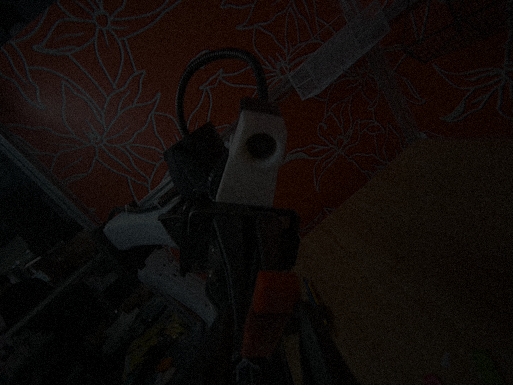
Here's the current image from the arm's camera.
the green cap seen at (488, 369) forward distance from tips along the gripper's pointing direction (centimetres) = 8.8
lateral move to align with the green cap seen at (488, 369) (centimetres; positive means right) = 27.2
